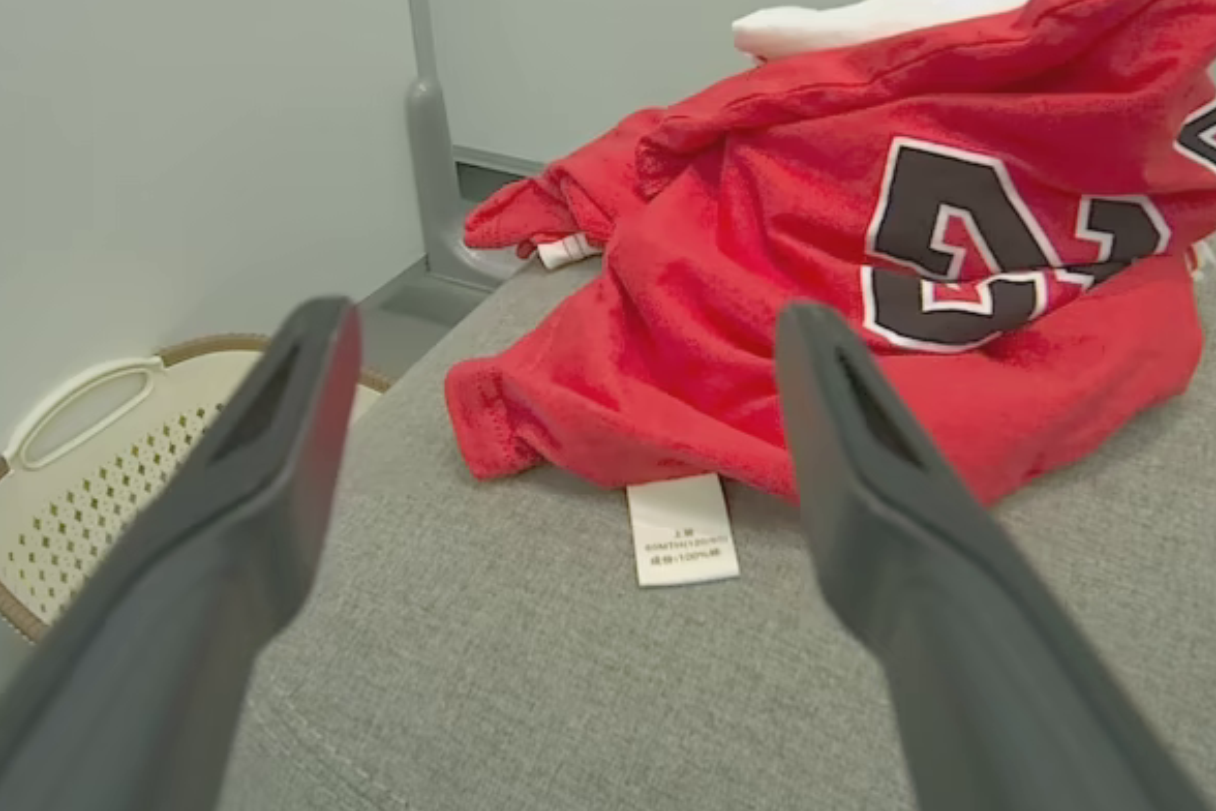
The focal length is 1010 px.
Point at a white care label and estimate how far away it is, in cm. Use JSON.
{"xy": [677, 512], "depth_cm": 27.1}
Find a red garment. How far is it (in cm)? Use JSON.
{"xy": [954, 174], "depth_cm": 28.7}
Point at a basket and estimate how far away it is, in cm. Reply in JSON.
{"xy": [52, 501], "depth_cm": 62.8}
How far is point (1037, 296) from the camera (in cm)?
28.2
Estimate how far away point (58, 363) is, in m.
0.624
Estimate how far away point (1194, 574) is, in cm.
23.9
